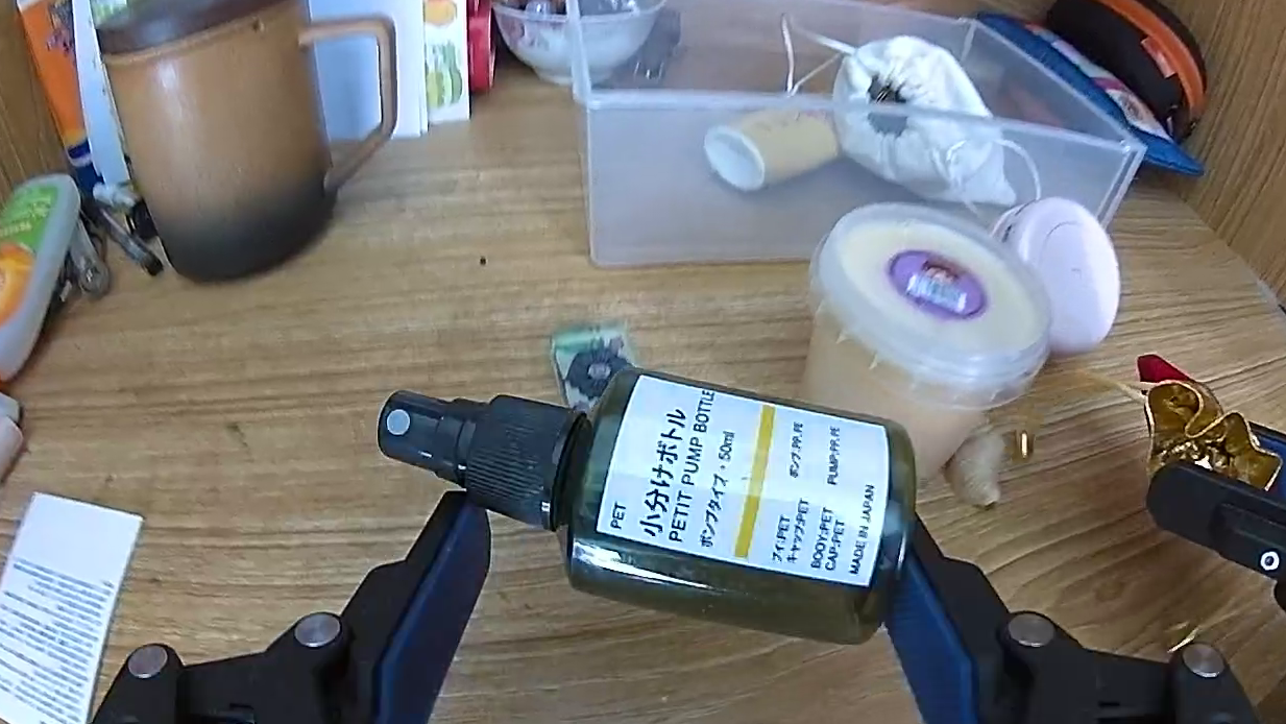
**If the brown mug must leave the photo by the nearest side, which way does it travel, right or left?**
Left.

**The brown mug should sit in the middle of the final image. Adding canvas is not allowed, only trimming: which side, right or left?**
Right.

**Which would a tape measure from the camera show a smaller reading for, the brown mug or the bottle at [685, 498]?**
The bottle.

**If the picture loses rows of pixels from its top, does the brown mug outlast the bottle at [685, 498]?**
No.

